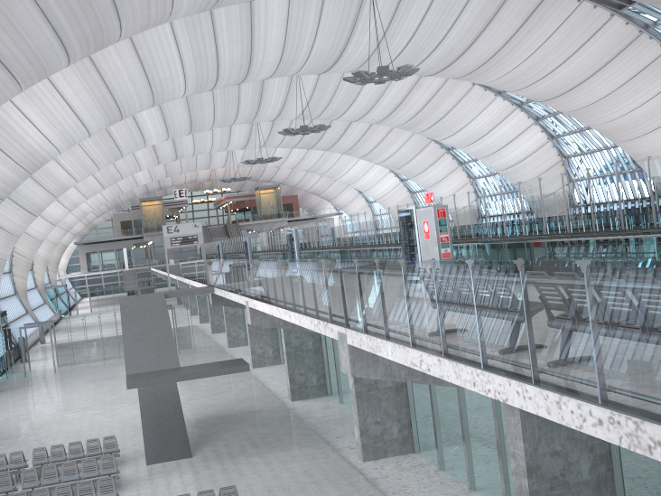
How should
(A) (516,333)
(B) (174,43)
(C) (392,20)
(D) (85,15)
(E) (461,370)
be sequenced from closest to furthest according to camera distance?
1. (A) (516,333)
2. (E) (461,370)
3. (D) (85,15)
4. (B) (174,43)
5. (C) (392,20)

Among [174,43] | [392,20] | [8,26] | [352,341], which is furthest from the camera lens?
[392,20]

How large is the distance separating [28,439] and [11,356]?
63.6 ft

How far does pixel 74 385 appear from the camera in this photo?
140 ft

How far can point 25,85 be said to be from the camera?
28.8 metres

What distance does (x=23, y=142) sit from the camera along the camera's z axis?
1653 inches

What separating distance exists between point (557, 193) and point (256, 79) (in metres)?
34.9

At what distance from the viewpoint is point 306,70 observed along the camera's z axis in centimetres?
5012

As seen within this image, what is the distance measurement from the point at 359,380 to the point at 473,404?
473 centimetres

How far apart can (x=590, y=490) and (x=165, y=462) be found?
15021mm

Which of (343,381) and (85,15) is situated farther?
(343,381)

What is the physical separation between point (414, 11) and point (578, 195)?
30.4 meters

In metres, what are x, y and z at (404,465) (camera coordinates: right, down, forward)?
(2.04, 5.98, 22.20)

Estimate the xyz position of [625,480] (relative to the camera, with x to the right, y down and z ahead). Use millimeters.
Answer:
(4825, 3802, 13376)

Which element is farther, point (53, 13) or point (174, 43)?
point (174, 43)

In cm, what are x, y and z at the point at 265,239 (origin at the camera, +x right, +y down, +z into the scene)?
(-436, -55, 5379)

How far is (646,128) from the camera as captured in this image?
2111 inches

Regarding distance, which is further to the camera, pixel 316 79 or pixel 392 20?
pixel 316 79

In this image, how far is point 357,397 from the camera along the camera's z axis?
2293cm

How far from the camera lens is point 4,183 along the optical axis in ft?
143

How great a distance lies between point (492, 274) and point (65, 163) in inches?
2245

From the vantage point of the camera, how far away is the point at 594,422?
599 centimetres

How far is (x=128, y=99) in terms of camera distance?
1755 inches
